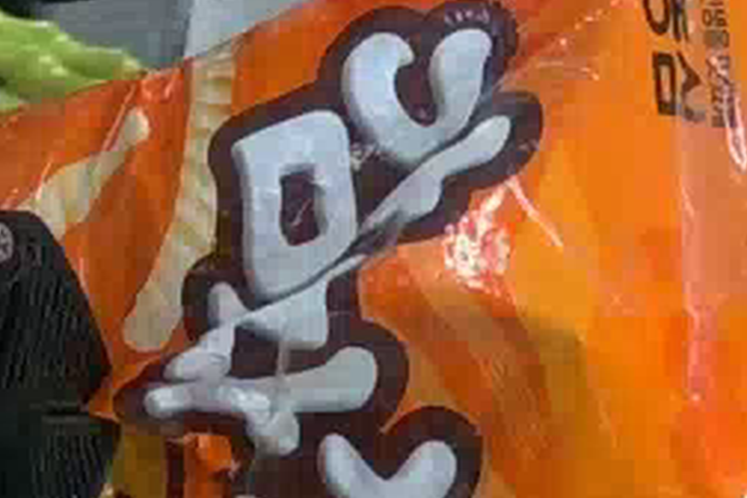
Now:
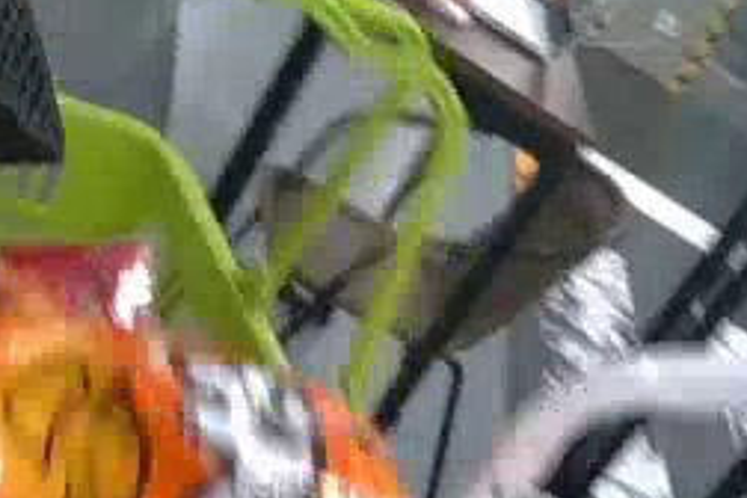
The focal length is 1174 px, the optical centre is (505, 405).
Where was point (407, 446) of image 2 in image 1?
hidden
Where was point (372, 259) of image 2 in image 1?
hidden
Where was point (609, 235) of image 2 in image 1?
hidden
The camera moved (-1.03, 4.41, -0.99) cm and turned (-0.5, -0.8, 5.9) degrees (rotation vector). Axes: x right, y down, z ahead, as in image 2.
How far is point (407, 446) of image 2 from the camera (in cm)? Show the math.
Same point in image 1: hidden, so can't triangulate
Depth ≈ 247.3 cm
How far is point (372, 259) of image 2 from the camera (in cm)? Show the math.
Same point in image 1: hidden, so can't triangulate
Depth ≈ 191.9 cm
